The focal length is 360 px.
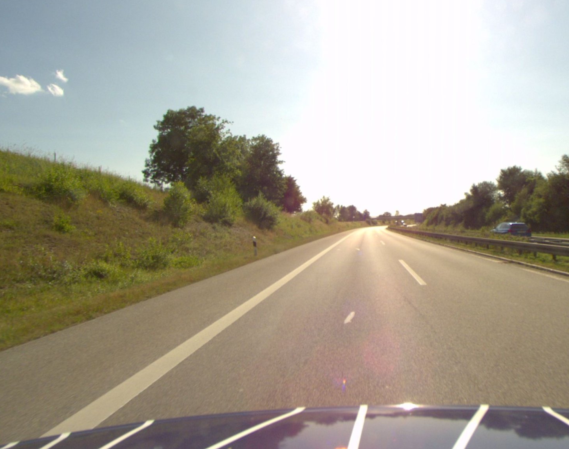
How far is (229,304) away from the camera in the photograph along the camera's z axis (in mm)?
8004

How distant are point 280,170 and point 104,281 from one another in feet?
135

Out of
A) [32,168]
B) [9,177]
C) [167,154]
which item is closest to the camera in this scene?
[9,177]

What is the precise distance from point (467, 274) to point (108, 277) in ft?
37.3

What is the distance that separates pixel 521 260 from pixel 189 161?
3603 centimetres

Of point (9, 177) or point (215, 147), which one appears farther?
point (215, 147)

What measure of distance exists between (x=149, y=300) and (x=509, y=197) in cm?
6108

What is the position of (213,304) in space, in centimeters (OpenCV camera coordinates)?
(-137, 170, 807)

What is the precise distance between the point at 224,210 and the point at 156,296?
68.6 ft

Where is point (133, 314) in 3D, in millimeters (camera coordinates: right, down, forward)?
(-2736, 1737, 7665)

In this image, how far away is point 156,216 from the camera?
22.5 m

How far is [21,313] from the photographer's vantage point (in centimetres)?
962

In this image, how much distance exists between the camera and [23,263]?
11834 millimetres

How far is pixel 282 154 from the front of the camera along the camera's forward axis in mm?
51317

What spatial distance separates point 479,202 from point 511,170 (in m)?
15.4

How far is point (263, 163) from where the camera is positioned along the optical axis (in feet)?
171

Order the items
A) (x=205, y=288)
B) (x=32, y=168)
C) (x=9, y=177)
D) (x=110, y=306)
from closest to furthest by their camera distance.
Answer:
(x=110, y=306)
(x=205, y=288)
(x=9, y=177)
(x=32, y=168)

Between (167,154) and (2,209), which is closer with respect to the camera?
(2,209)

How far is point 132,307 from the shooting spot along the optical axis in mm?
8208

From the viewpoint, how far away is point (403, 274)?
10.4 meters

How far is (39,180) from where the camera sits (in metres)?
18.7

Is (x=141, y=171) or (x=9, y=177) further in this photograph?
(x=141, y=171)

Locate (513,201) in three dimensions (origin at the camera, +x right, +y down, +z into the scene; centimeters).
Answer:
(3531, -355, 4852)
